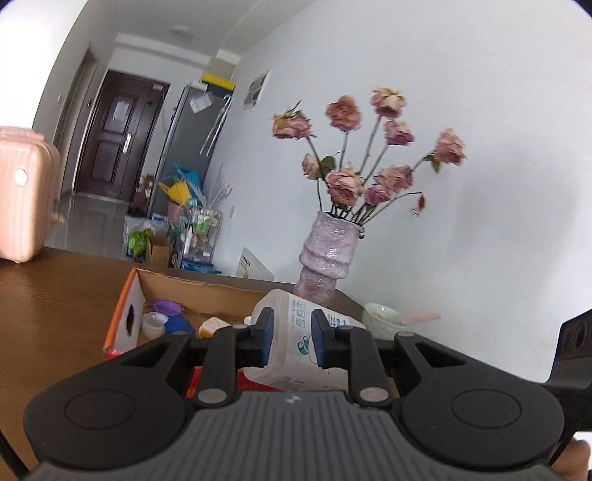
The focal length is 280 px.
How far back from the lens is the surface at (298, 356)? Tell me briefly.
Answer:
In this image, the depth of the surface at (298, 356) is roughly 14.0 cm.
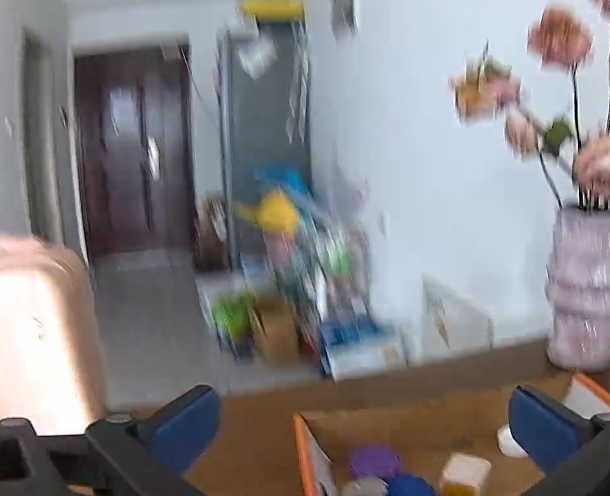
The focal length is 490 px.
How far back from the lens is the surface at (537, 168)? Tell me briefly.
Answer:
In this image, the depth of the surface at (537, 168) is roughly 102.5 cm.
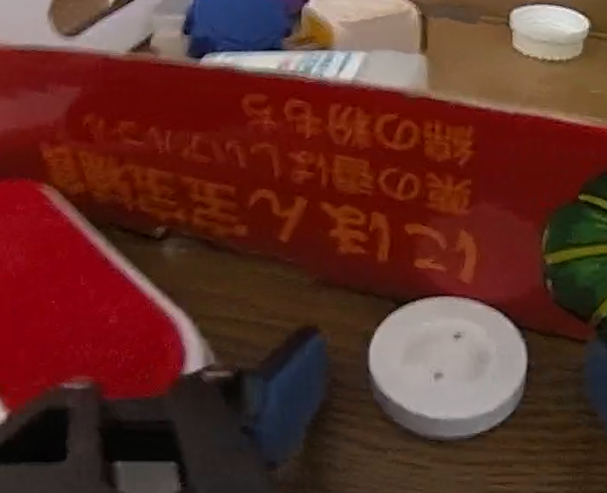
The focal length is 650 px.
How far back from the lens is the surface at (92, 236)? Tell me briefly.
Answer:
In this image, the depth of the surface at (92, 236) is roughly 16.8 cm.
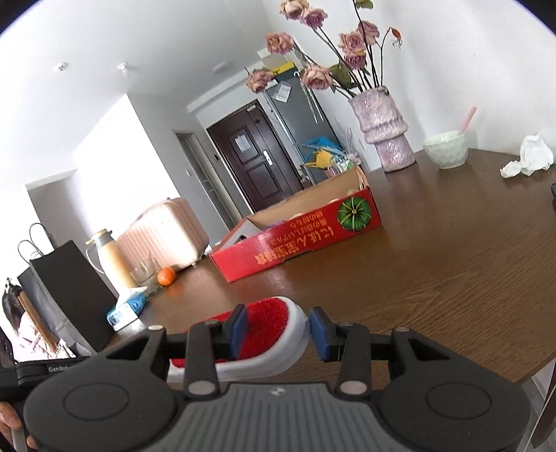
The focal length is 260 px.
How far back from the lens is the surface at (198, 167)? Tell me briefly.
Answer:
In this image, the depth of the surface at (198, 167) is roughly 390.6 cm.
